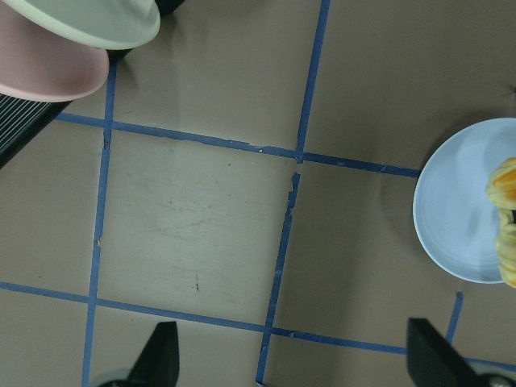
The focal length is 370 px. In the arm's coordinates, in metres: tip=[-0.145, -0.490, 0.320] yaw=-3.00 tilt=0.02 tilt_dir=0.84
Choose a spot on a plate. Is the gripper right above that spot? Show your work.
Plate: pixel (455, 217)
Going straight down, the gripper lands at: (275, 208)
Offset right in the image ≈ 0.227 m
Offset up in the image ≈ -0.015 m
Image right, in the arm's axes = (cos(yaw), sin(yaw)) = (cos(-3.00), sin(-3.00)) = (-0.990, -0.141)
Image up, in the arm's axes = (-sin(yaw), cos(yaw)) = (0.141, -0.990)
Move = offset right × image right + offset up × image up = 0.227 × (-0.990, -0.141) + (-0.015) × (0.141, -0.990) = (-0.227, -0.017) m
Goal = tip + move = (-0.145, -0.490) + (-0.227, -0.017) = (-0.372, -0.507) m
Length of the move = √((-0.227)² + (-0.017)²) = 0.228 m
Lined up (within 0.02 m)? 0.228 ≥ 0.02, so no
